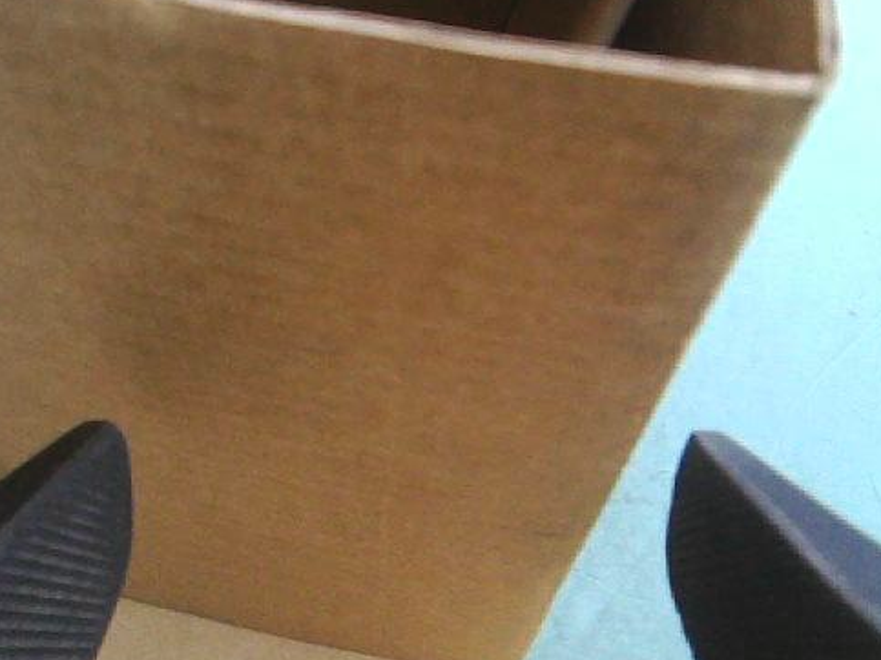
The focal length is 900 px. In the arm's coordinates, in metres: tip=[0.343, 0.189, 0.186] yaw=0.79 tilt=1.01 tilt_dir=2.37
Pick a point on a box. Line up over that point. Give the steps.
Box: pixel (270, 168)
Going straight down, the gripper lands at: (396, 632)
Offset right in the picture ≈ -0.013 m
Offset up in the picture ≈ 0.012 m
Picture right, in the arm's axes = (cos(yaw), sin(yaw)) = (cos(0.79), sin(0.79)) = (0.704, 0.710)
Picture up, in the arm's axes = (-sin(yaw), cos(yaw)) = (-0.710, 0.704)
Move = offset right × picture right + offset up × picture up = -0.013 × (0.704, 0.710) + 0.012 × (-0.710, 0.704) = (-0.018, -0.001) m
Goal = tip + move = (0.343, 0.189) + (-0.018, -0.001) = (0.325, 0.188) m
Distance to move = √((-0.018)² + (-0.001)²) = 0.018 m
Already lined up (within 0.02 m)? 0.018 < 0.02, so yes
